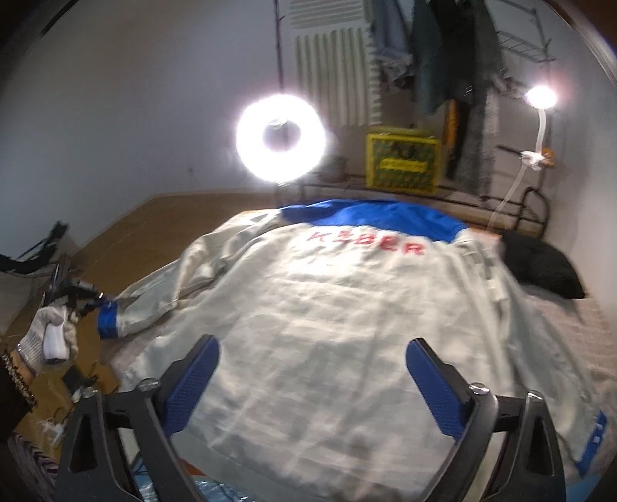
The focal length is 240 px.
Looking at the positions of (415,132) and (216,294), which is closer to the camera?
(216,294)

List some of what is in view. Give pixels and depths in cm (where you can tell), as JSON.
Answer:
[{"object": "large pale grey jacket", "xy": [328, 321], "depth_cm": 35.7}, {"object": "bench", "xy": [579, 328]}]

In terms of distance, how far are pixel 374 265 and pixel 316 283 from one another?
0.12 m

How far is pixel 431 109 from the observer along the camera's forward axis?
2.191ft

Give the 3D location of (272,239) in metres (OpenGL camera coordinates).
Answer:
(-0.088, 0.069, -0.551)

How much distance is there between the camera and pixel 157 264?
116.3 cm

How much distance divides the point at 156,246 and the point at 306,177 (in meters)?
1.06

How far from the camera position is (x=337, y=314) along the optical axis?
365 millimetres

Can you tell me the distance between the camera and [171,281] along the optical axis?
47.2cm

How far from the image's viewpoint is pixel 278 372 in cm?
29.2

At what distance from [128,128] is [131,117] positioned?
137 millimetres

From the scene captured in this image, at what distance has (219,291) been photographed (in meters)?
0.41

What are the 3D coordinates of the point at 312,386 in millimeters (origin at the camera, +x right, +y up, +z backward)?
(2, -144, -271)

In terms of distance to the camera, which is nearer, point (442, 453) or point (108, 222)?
point (442, 453)

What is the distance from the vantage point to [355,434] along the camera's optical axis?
0.21 m

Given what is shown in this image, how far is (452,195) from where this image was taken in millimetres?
1007

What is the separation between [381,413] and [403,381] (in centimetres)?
5.1

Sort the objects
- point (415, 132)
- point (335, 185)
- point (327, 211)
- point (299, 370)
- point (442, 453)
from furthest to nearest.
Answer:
point (335, 185) > point (415, 132) > point (327, 211) > point (299, 370) > point (442, 453)
